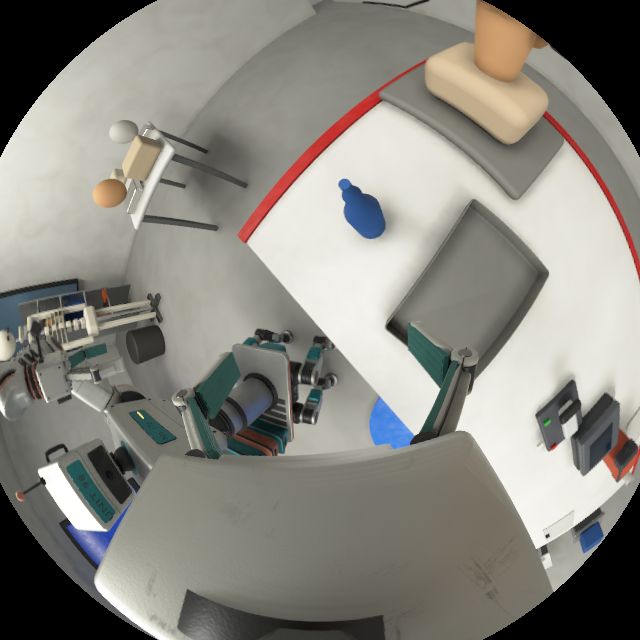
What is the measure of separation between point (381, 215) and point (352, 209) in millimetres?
75

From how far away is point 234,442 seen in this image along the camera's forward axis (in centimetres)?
77.5

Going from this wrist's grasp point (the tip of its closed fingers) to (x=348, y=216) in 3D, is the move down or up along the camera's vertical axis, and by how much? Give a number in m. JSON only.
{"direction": "up", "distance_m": 0.200}

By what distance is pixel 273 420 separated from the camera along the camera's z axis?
36.85 inches

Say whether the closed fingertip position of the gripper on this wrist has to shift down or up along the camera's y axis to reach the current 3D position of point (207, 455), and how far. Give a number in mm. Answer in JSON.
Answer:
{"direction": "down", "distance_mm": 32}

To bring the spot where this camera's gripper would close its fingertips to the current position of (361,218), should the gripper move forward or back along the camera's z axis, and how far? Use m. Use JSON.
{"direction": "forward", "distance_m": 0.151}

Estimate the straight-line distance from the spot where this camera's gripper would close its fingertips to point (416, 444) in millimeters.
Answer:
128

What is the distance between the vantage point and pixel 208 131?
142.5cm

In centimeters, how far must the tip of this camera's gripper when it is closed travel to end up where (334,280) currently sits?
35.2

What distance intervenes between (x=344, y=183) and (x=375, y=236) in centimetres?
21.5

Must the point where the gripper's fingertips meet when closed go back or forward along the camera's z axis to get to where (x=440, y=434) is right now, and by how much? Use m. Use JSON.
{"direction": "back", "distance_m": 0.105}

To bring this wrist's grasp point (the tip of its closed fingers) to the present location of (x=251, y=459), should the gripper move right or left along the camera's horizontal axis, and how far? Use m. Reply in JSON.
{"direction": "left", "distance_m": 0.020}

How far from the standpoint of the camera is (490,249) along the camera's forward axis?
35.1cm

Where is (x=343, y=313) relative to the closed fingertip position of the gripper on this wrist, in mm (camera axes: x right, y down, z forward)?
(56, -41, 337)

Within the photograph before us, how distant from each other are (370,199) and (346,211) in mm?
45

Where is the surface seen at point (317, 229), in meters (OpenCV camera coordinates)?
(-0.006, -0.218, 0.490)

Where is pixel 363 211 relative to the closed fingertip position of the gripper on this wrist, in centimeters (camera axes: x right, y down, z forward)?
(6.8, -19.5, 13.4)

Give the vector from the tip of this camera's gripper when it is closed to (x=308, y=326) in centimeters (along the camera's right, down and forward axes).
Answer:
(-7.4, 1.7, 123.2)

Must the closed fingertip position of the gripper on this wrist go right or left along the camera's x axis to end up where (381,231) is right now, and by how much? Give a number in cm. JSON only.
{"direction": "right", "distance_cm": 13.0}

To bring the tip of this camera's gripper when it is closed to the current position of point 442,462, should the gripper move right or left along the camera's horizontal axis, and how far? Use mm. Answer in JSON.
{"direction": "right", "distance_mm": 28}
